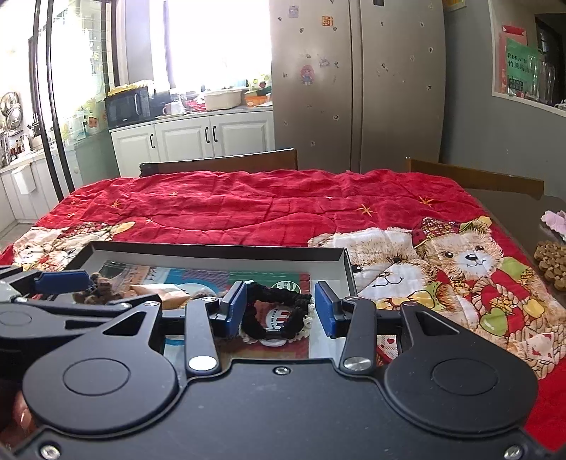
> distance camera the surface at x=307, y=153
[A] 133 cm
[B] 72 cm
[A] 133 cm
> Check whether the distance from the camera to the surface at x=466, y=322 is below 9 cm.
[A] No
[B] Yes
[A] No
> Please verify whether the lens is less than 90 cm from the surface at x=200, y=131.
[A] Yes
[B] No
[B] No
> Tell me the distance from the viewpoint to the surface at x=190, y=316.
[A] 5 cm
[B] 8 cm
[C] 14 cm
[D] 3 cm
[B] 8 cm
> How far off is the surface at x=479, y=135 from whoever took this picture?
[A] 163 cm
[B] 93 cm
[B] 93 cm
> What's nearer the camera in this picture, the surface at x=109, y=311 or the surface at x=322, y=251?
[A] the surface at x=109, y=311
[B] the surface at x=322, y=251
[A] the surface at x=109, y=311
